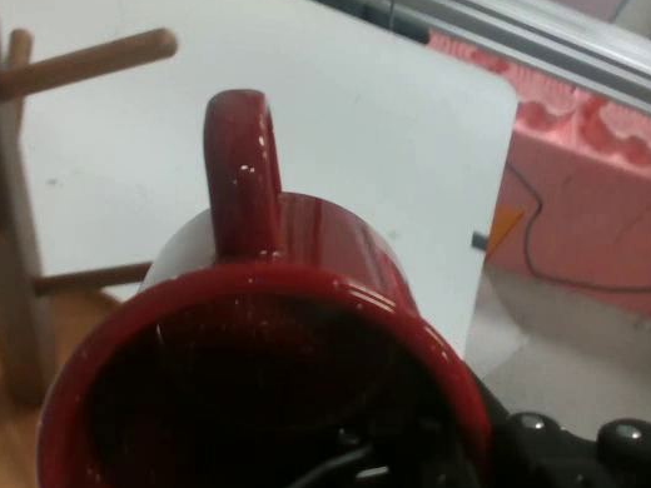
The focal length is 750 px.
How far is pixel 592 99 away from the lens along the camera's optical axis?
1.132m

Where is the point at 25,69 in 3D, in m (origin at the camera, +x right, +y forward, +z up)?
(-0.091, 0.231, 0.053)

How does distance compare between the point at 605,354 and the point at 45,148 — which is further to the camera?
the point at 605,354

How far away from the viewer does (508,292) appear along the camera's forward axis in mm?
1358

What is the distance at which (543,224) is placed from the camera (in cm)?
125.0

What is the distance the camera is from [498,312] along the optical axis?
4.355ft

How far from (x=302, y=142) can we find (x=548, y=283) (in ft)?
2.879

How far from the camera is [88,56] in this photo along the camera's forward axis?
8.88 inches

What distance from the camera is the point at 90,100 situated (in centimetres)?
61.1

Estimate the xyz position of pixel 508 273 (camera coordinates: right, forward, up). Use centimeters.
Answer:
(33.2, 137.9, -5.4)

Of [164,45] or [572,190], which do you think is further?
[572,190]

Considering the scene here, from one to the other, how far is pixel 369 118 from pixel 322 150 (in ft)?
0.212

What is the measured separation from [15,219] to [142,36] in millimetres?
108

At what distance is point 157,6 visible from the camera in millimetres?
692

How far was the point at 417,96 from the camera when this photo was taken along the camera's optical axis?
71.0cm

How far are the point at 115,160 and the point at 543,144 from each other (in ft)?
2.361

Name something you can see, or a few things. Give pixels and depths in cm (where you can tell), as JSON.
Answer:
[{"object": "red mug", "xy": [291, 338]}, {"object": "peg", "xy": [90, 61], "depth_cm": 22.5}]
